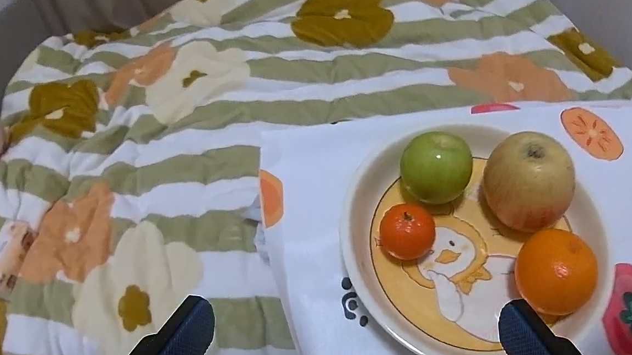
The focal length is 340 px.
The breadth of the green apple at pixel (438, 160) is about 2.0 in.
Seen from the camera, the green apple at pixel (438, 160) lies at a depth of 8.6 in.
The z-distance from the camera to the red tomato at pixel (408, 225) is 8.2 in.
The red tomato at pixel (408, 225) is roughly 1.4 in across.
